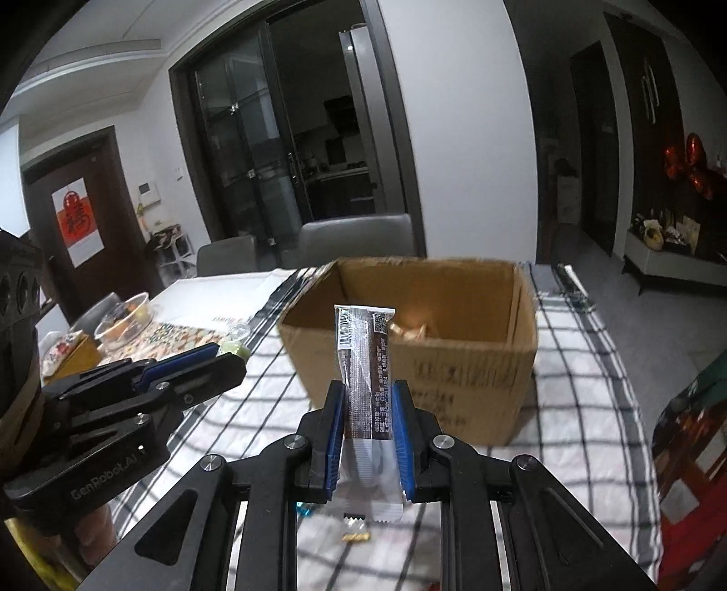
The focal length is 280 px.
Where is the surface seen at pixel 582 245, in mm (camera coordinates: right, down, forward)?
(2125, -672, 2111)

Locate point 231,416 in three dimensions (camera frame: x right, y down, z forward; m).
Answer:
(-0.204, 0.154, 0.363)

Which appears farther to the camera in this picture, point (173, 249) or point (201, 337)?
point (173, 249)

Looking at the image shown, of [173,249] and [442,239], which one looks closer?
[442,239]

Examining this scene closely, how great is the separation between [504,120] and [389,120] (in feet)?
1.85

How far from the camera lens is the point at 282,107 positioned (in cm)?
122.6

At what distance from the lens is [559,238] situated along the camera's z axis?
229.4 cm

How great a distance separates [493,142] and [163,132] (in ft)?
7.35

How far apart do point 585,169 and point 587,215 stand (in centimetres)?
53.2

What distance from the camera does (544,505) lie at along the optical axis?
0.05 meters

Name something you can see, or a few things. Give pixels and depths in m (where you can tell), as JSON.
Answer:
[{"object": "clear bowl", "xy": [127, 318]}, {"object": "dark brown snack bar", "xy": [366, 363], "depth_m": 0.124}]

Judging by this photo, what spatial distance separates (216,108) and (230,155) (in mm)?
391

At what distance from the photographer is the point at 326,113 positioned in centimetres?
290.8

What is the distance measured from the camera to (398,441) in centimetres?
8.7

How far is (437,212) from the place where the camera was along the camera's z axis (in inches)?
51.05

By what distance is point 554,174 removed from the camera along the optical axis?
2.47 m

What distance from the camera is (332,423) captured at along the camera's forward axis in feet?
0.29

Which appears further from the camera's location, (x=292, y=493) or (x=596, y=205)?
(x=596, y=205)
